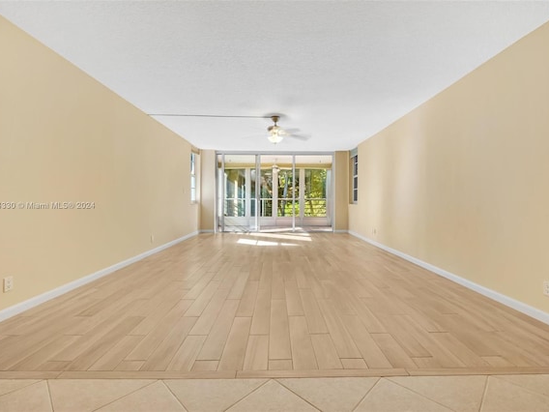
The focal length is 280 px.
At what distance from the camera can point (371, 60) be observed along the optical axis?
2913mm

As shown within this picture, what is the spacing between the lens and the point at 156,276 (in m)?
3.66

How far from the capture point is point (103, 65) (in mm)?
3122

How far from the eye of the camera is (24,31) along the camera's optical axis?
99.4 inches

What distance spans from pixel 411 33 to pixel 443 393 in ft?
8.81

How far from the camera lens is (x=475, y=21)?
2.29 m

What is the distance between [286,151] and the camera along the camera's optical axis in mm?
8236

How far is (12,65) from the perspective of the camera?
2.43 m

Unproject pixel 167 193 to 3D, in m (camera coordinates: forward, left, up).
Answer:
(5.90, 2.20, 0.25)

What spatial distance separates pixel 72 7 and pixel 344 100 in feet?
10.4

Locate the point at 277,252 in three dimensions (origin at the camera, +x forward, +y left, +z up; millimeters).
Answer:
(5199, -66, -861)

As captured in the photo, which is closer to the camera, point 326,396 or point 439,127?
point 326,396

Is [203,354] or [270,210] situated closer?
[203,354]

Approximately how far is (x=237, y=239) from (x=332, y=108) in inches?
155

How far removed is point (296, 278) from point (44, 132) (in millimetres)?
3037

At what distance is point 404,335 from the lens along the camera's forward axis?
2023mm

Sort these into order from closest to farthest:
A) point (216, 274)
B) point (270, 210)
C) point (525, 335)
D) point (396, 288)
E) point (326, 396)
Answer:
point (326, 396) → point (525, 335) → point (396, 288) → point (216, 274) → point (270, 210)

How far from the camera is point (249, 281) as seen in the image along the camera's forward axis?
3.37 m

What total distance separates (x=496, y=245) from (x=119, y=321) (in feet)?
11.5

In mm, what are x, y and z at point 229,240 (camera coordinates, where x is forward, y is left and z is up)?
(6845, 1078, -827)

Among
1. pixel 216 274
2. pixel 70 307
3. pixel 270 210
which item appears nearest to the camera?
pixel 70 307

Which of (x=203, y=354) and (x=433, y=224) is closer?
(x=203, y=354)

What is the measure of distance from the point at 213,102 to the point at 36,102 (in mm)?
2102
